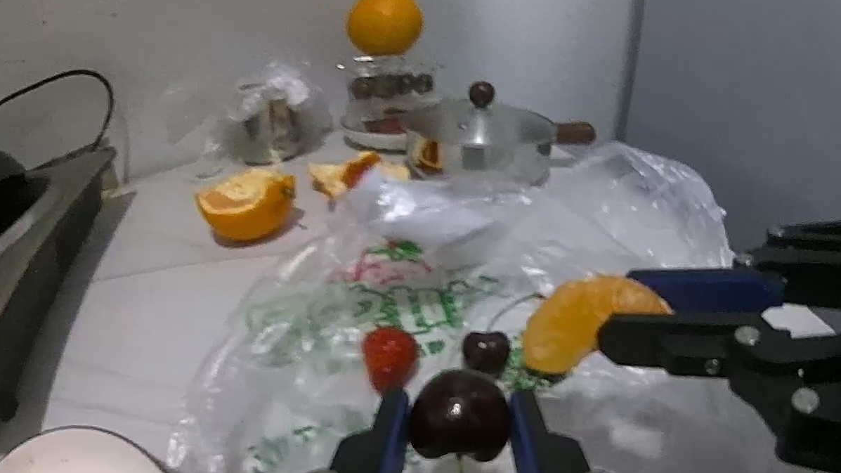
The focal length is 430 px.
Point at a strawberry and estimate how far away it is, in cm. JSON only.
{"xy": [390, 352], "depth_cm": 22.4}
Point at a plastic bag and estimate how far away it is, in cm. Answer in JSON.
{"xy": [437, 261], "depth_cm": 26.2}
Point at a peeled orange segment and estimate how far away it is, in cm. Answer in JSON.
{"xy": [246, 206], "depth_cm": 31.7}
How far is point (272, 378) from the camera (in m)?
0.219
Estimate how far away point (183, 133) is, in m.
0.503
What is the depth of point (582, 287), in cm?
13.8
